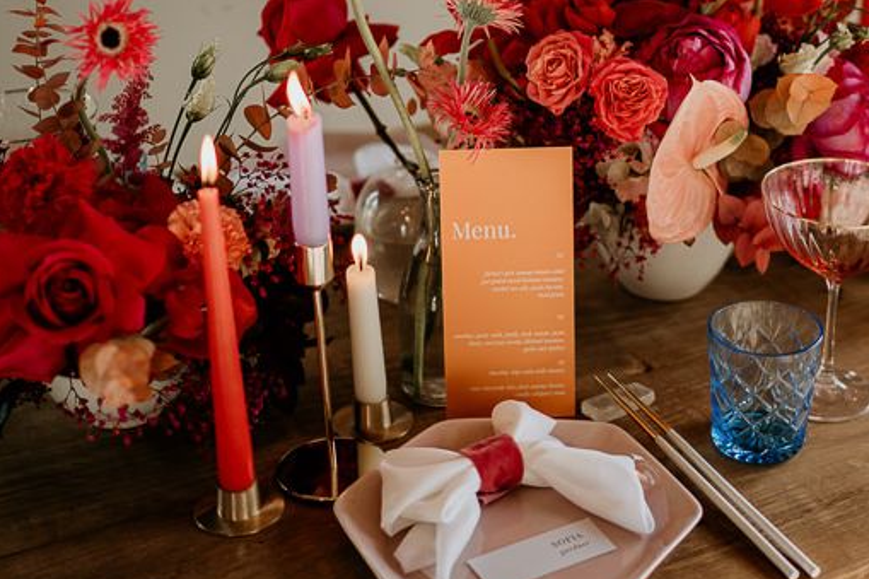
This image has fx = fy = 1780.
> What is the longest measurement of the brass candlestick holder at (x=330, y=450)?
about 0.19 m
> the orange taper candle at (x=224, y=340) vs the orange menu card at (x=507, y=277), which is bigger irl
the orange taper candle
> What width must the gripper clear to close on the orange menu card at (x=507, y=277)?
about 0.10 m
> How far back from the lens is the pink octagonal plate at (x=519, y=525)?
about 1.27 m
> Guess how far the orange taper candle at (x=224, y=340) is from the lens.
about 1.22 m
